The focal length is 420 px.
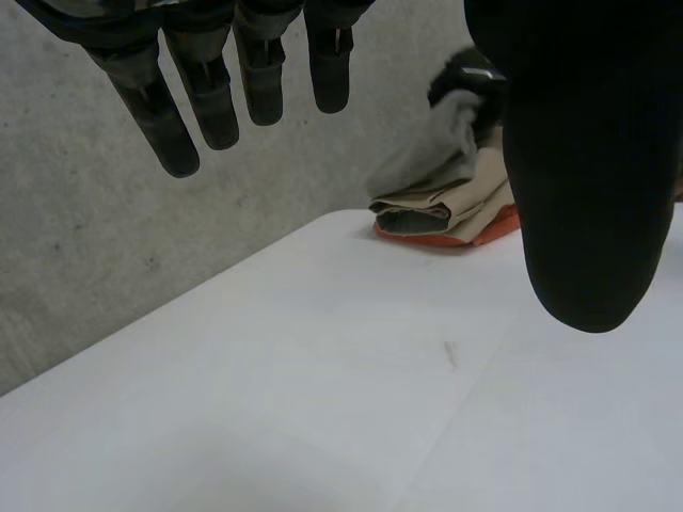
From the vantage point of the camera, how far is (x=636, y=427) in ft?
0.90

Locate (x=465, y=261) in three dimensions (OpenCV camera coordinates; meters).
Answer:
(0.166, 0.003, 0.564)

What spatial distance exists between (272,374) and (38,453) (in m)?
0.24

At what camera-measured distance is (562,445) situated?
0.28m

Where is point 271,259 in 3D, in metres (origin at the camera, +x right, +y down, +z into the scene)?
(-0.131, 0.000, 0.773)

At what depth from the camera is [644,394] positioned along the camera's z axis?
298 mm

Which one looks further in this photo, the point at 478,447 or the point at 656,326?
the point at 656,326

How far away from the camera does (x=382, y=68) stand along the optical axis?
43.90 inches

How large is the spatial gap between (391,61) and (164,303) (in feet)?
2.85

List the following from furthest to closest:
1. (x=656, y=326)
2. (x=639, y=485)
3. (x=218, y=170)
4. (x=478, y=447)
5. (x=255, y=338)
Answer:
(x=218, y=170) > (x=255, y=338) > (x=656, y=326) > (x=478, y=447) > (x=639, y=485)

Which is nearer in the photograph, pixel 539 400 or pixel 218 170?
pixel 539 400

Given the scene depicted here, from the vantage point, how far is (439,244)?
0.63 metres

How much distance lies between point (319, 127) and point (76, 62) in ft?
1.62

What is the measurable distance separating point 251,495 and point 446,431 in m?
0.15

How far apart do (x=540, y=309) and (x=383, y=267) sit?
0.784ft

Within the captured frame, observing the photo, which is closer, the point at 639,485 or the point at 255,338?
the point at 639,485

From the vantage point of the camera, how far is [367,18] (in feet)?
3.45

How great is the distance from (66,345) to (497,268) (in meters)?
0.61

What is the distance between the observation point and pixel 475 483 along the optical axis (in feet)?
0.88

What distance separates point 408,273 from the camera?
1.875 feet

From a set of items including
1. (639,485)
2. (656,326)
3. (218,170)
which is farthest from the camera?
(218,170)

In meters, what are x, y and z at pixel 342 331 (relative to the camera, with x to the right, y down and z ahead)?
(-0.001, 0.082, 0.477)

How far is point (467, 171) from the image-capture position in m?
0.54
